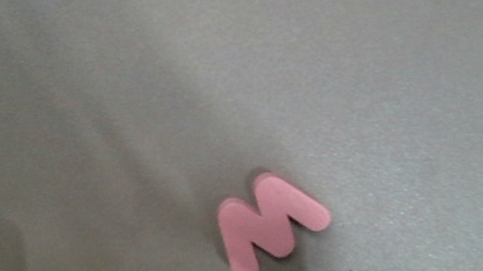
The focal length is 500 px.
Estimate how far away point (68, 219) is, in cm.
15.9
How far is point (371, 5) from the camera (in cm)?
15.9
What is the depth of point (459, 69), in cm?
16.2
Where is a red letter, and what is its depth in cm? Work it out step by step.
Position in the image: (272, 224)
Edge pixels: (225, 250), (305, 192)
Size in pixels = √((305 − 225)² + (250 − 192)²) = 99 px
True size ≈ 3.1 cm
Depth = focal length × true size / size in pixels = 500 × 3.1 / 99 = 15.7 cm
